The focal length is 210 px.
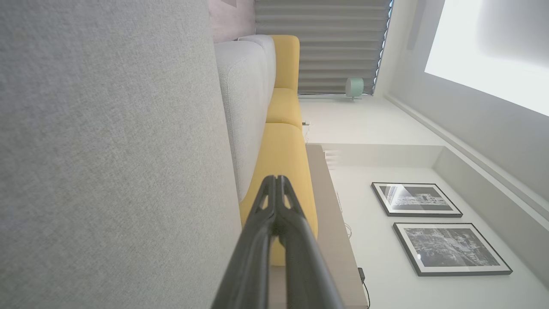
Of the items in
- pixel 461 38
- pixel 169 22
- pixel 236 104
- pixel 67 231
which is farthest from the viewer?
pixel 461 38

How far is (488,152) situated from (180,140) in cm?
264.5

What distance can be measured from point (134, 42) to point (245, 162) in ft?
2.163

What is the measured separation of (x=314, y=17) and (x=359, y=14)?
2.281 feet

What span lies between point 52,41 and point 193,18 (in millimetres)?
226

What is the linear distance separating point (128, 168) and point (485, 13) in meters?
3.083

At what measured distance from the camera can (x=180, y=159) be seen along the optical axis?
0.836 feet

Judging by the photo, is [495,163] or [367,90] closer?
[495,163]

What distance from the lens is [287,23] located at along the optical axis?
331.7 centimetres

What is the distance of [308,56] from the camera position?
3.559 m

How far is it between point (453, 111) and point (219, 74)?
2784 millimetres

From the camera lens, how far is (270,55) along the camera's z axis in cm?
202.1

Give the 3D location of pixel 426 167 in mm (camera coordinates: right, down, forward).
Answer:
(1684, 40, 2286)

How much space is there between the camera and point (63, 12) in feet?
0.388

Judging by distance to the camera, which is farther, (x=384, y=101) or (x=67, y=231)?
(x=384, y=101)

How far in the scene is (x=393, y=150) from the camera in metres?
2.208

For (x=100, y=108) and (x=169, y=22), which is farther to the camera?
(x=169, y=22)

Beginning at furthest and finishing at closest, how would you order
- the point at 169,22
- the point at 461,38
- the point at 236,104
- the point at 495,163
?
the point at 461,38
the point at 495,163
the point at 236,104
the point at 169,22

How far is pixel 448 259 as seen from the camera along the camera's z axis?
52.06 inches

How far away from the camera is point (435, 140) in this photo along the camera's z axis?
7.438 feet

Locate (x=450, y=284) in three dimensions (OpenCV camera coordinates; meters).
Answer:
(1.064, 0.731, 1.208)

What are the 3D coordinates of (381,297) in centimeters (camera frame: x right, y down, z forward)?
(61.3, 76.2, 116.5)

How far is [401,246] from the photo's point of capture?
1.448 m
